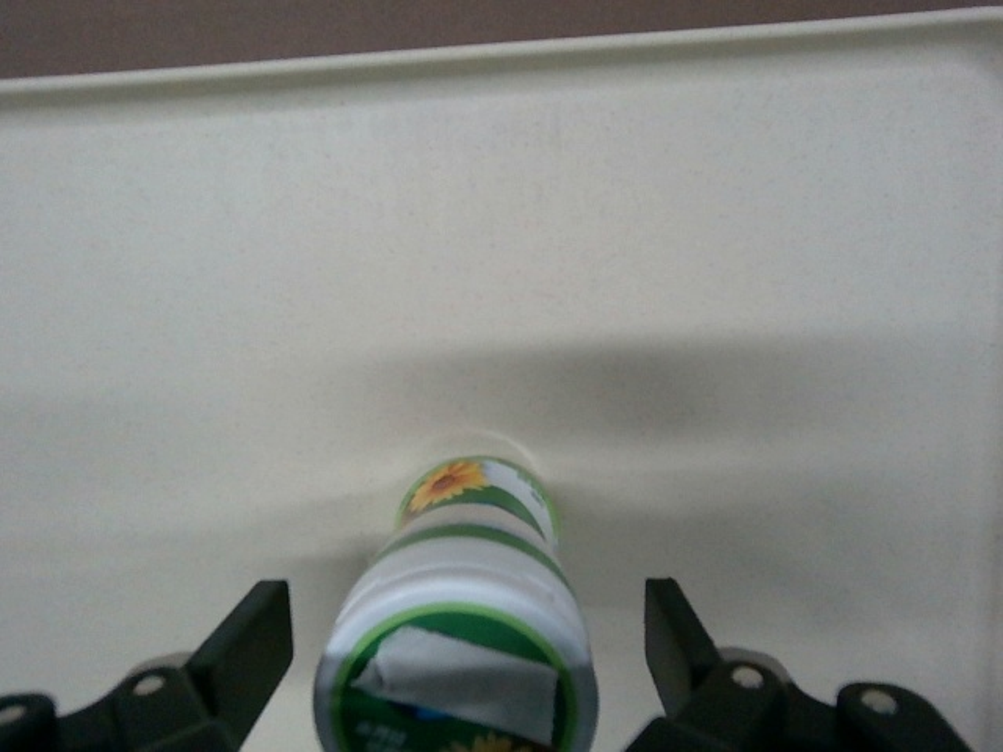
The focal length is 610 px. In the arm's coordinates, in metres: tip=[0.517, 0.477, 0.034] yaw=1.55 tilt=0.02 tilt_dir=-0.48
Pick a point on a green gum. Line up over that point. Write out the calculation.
Green gum: pixel (463, 643)
Where the gripper would land: (470, 584)
Offset right in the image: about 0.002 m
Offset up in the image: about 0.010 m (measured parallel to the ground, though from here the point appears below the landing spot)
Image right, in the arm's axes = (cos(yaw), sin(yaw)) = (cos(1.55), sin(1.55)) = (0.021, 1.000)
Image up, in the arm's axes = (-sin(yaw), cos(yaw)) = (-1.000, 0.021)
Move = offset right * image right + offset up * image up = 0.002 * (0.021, 1.000) + 0.010 * (-1.000, 0.021) = (-0.010, 0.002) m
Target = tip + move = (0.517, 0.477) + (-0.010, 0.002) = (0.507, 0.479) m
Length of the move = sqrt((-0.010)^2 + 0.002^2) = 0.010 m
Lined up to begin with (within 0.02 m)? 0.010 < 0.02, so yes
